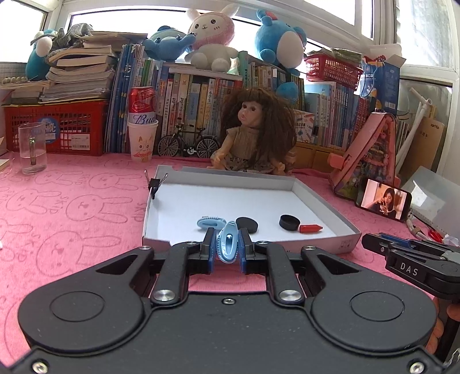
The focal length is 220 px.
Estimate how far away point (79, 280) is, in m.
0.056
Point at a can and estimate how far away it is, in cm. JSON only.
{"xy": [141, 112], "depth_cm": 44.2}
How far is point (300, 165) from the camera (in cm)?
65.3
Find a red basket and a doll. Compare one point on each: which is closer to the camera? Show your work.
Red basket: at (323, 66), depth ≈ 60.4 cm
Doll: at (258, 133), depth ≈ 50.9 cm
Depths: 50.9 < 60.4
Closer: doll
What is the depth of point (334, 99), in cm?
62.8
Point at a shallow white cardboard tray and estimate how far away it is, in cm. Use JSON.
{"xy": [190, 194], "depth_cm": 37.9}
